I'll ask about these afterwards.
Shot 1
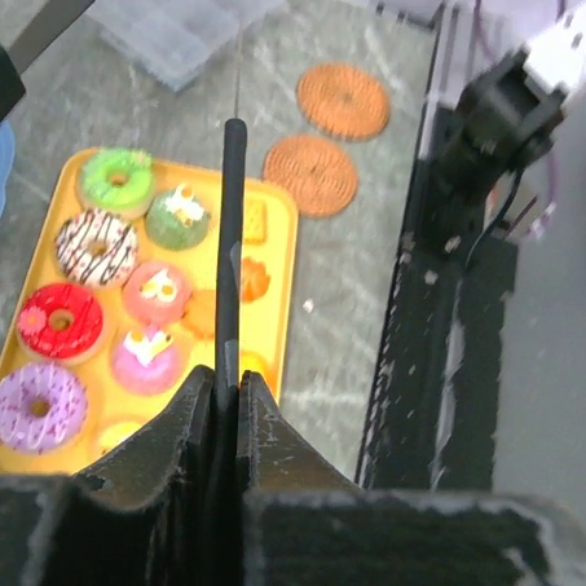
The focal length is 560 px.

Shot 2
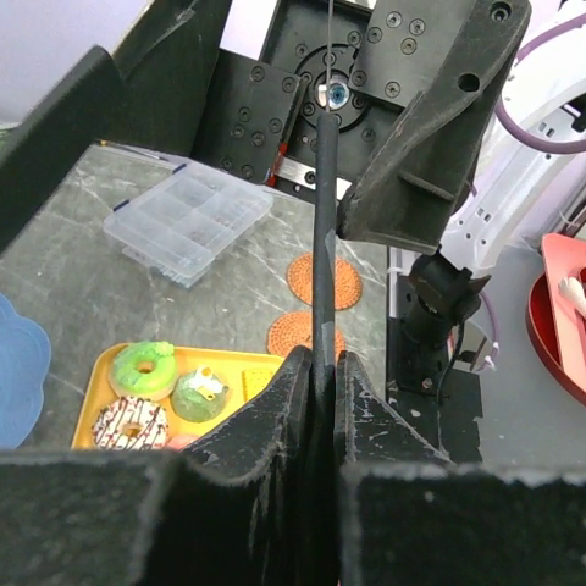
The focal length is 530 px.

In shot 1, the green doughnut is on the left.
